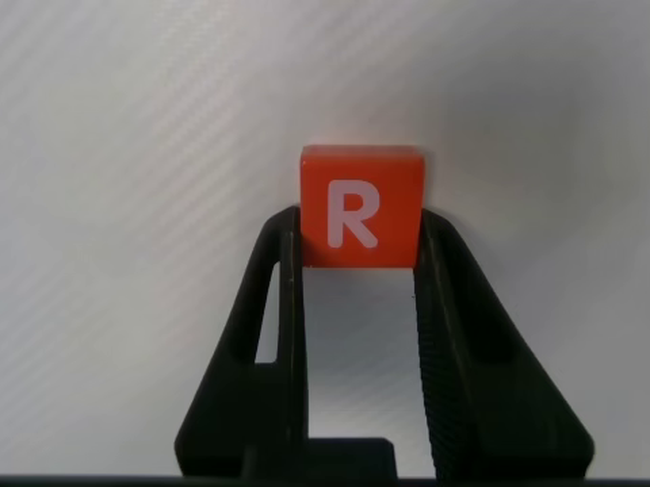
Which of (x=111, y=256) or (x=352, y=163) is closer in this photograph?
(x=352, y=163)

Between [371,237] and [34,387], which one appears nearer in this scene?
[371,237]

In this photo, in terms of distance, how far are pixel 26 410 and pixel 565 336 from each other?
174 mm

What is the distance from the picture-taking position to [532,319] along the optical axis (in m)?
0.12

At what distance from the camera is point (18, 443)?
0.499 feet

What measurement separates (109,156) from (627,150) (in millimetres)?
125

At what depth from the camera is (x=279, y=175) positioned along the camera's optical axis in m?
0.11

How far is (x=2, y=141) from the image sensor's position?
10.8 cm

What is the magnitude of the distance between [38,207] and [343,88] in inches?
3.40

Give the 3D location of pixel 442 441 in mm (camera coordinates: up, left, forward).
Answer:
(-38, -22, 83)

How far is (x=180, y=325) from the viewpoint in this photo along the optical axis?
0.13 metres

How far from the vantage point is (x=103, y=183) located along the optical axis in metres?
0.11

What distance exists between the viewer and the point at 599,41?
0.09m

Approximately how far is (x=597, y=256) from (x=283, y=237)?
0.08 metres

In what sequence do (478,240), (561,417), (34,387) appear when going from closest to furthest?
(561,417), (478,240), (34,387)

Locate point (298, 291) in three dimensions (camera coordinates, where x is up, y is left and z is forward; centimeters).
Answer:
(-1.0, 0.6, 9.3)

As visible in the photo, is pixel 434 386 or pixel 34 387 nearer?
pixel 434 386

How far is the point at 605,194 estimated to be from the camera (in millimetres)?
107

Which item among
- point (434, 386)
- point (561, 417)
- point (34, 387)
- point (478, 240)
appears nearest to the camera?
point (561, 417)

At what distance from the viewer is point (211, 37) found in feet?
0.32

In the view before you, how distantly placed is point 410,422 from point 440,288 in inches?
2.71

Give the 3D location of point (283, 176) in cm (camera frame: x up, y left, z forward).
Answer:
(1.7, 1.0, 10.8)
